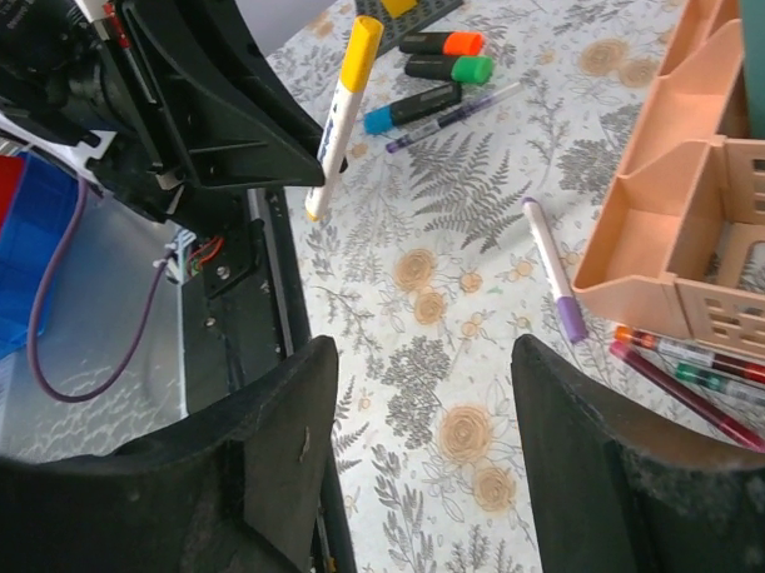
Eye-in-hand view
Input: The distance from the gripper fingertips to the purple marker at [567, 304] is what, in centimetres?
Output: 23.5 centimetres
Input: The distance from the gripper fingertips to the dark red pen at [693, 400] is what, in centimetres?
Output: 22.3 centimetres
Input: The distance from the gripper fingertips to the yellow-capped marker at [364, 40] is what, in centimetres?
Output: 14.0 centimetres
